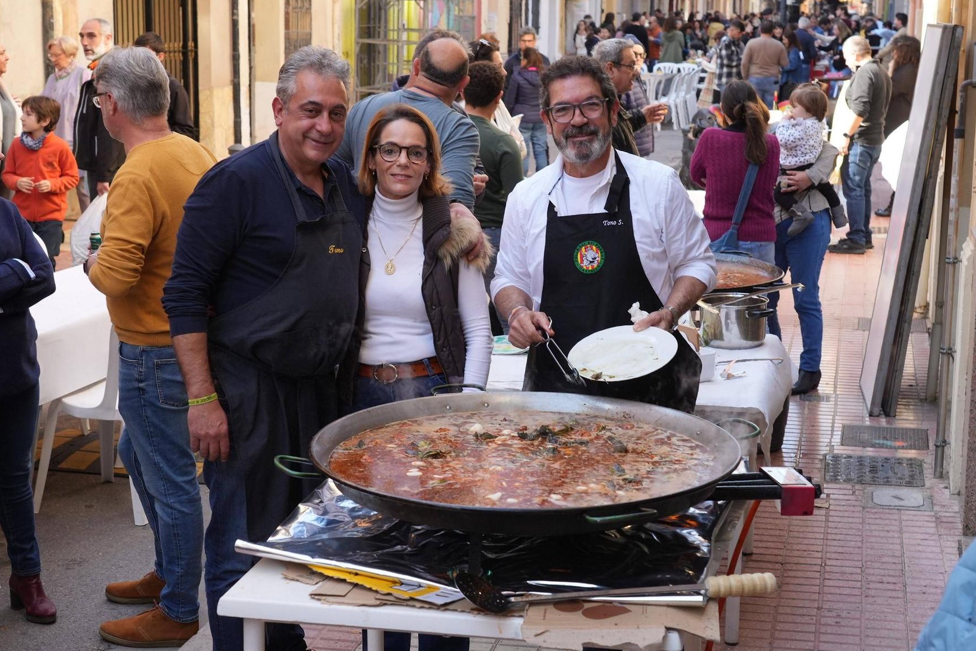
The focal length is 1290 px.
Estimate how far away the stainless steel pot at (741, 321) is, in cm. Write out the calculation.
Opposite edges: (700, 312), (773, 312)
True size ≈ 30.5 cm
Size in pixels = 773 − 700 = 73 px
Depth = focal length × true size / size in pixels = 1290 × 30.5 / 73 = 539.0 cm
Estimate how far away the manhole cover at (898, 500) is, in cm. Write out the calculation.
Opposite edges: (864, 496), (931, 500)
True size ≈ 29.5 cm
Size in pixels = √((931 − 864)² + (500 − 496)²) = 67 px
Depth = focal length × true size / size in pixels = 1290 × 29.5 / 67 = 568.0 cm
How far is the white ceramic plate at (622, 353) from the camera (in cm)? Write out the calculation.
Opposite edges: (569, 363), (677, 341)
True size ≈ 28.9 cm
Size in pixels = √((677 − 569)² + (363 − 341)²) = 110 px
Depth = focal length × true size / size in pixels = 1290 × 28.9 / 110 = 338.9 cm
